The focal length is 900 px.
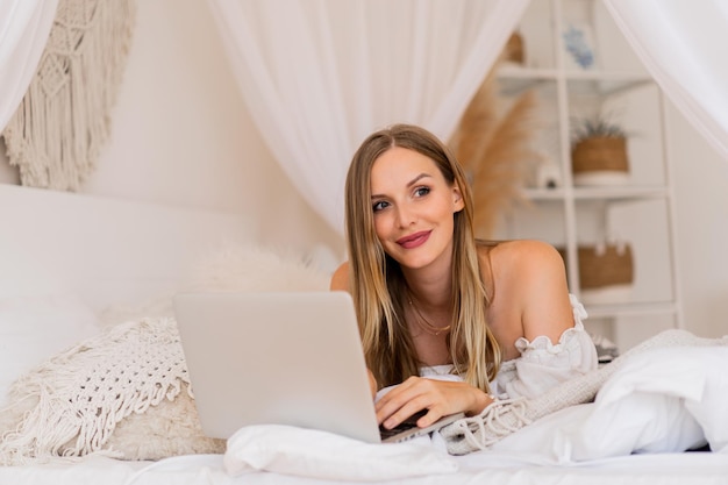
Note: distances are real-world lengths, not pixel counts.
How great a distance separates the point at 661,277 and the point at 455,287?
2750mm

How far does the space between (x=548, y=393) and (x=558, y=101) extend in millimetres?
2993

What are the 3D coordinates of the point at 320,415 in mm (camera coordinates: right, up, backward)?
(-67, -265, -1371)

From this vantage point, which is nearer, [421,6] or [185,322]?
[185,322]

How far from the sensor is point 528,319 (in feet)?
6.40

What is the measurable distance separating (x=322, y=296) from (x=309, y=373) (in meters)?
0.15

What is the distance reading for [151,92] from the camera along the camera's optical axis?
3.06 metres

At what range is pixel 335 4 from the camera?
266 cm

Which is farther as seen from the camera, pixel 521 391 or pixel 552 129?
pixel 552 129

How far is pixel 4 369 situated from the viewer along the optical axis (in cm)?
175

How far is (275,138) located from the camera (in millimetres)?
2721

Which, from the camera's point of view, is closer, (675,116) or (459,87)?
(459,87)

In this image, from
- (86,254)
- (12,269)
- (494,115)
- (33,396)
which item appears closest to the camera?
(33,396)

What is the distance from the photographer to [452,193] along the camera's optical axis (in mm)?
2055

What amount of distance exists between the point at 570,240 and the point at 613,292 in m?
0.32

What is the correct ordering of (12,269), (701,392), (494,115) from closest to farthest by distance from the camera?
(701,392) < (12,269) < (494,115)

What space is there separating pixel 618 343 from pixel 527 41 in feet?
5.37

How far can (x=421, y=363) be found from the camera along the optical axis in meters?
2.11

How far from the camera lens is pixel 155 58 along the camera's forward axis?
310 centimetres

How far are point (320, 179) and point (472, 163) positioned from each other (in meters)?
1.68

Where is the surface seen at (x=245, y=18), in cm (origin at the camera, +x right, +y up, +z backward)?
(-33, 63, -253)

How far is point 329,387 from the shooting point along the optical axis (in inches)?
52.5

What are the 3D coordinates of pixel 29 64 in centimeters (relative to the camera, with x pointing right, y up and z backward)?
(-61, 33, -165)
